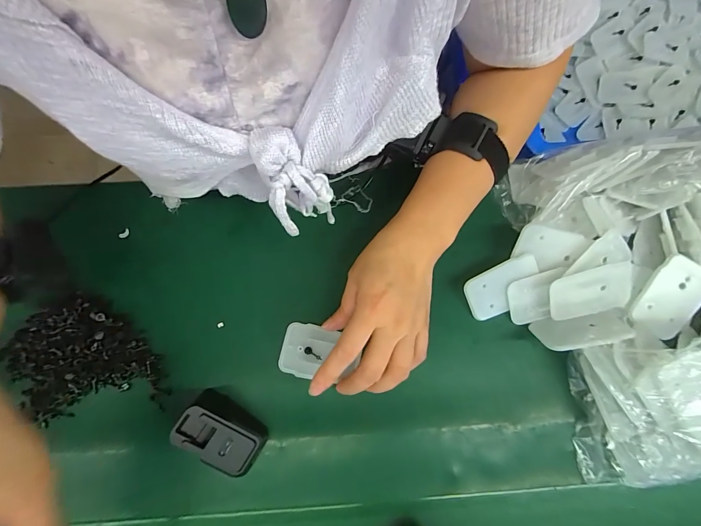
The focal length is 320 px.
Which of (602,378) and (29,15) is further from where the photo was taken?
(602,378)

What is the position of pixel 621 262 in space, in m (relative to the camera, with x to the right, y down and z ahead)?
(0.229, 0.000, 0.274)

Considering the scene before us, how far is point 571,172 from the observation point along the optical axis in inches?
11.28

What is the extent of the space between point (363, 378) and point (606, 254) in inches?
9.09

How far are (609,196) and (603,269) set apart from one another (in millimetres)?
72

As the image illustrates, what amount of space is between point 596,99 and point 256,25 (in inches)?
20.76

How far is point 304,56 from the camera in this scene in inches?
6.20

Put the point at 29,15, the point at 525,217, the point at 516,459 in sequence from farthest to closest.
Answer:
1. the point at 525,217
2. the point at 516,459
3. the point at 29,15

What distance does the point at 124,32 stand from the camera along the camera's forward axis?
0.140m

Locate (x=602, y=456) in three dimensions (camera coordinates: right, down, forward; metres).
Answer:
(0.200, 0.154, 0.258)

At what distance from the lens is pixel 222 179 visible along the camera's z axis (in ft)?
0.729

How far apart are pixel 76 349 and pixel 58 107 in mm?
211

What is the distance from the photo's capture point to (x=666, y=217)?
0.279m

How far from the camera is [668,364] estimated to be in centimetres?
23.1

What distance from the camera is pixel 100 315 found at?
0.945ft

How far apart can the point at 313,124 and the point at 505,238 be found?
23.0 cm

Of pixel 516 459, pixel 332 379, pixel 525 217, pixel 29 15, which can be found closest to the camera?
pixel 29 15

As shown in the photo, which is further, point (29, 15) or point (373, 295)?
point (373, 295)

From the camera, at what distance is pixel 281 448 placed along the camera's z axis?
270 millimetres

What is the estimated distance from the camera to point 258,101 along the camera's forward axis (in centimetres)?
16.9

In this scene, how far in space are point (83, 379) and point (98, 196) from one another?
6.72 inches

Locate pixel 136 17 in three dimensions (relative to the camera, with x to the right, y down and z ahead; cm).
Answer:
(-9.1, -10.4, 13.8)
